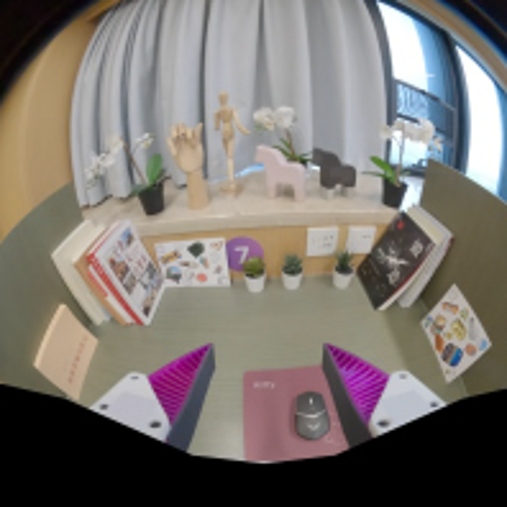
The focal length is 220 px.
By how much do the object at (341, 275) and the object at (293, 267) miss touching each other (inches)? 3.8 inches
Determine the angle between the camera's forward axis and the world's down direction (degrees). 55 deg
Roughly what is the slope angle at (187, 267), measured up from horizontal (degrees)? 80 deg
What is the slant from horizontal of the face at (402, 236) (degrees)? 64 deg
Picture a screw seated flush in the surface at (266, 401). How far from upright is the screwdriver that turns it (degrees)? 1 deg
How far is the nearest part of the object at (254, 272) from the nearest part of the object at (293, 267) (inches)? 2.1 inches
